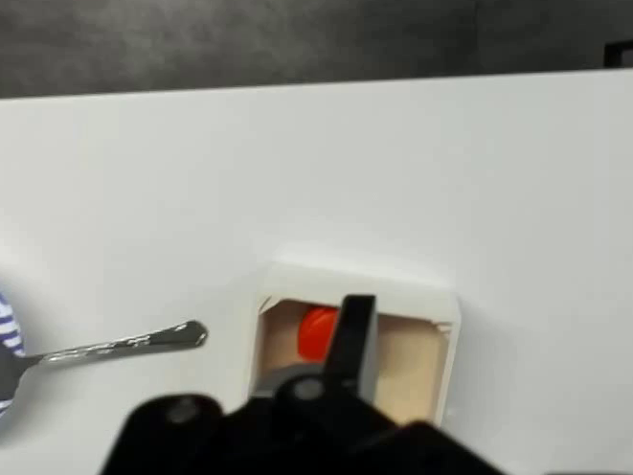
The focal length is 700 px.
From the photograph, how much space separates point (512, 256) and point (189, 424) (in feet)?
1.33

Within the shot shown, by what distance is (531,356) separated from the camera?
498mm

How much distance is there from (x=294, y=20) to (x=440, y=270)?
89.4cm

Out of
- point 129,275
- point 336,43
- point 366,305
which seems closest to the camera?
point 366,305

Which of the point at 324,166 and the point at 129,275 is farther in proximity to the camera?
the point at 129,275

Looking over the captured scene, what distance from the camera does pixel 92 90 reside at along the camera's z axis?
1.35m

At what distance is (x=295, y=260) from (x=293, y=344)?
59 mm

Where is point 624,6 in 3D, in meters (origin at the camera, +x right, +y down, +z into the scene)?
(0.548, -0.415, 1.189)

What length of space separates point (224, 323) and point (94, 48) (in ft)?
3.16

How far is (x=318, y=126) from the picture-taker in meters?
0.48

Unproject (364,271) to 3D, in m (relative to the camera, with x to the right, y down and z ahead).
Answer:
(0.034, 0.024, 0.498)

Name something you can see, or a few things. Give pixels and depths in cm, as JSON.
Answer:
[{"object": "cake server", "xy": [100, 350], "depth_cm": 52.7}]

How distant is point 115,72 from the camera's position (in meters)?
1.33

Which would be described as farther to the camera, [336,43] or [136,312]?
[336,43]

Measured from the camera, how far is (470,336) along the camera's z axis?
0.50 m

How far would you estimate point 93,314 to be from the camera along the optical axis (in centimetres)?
52.7

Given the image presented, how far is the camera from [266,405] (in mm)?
118

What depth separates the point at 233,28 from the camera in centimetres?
129.4
